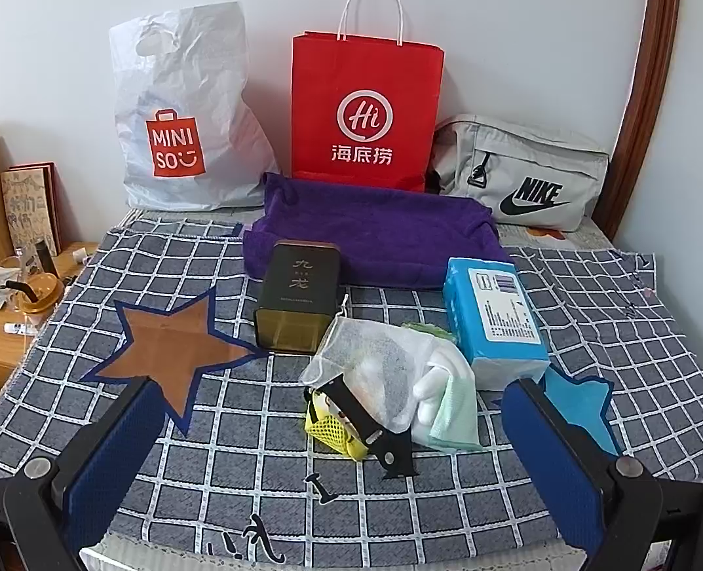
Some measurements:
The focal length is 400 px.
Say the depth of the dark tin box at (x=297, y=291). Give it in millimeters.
401 millimeters
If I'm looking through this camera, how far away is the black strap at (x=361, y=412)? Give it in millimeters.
329 millimeters
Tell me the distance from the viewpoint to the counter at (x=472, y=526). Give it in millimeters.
285 millimeters
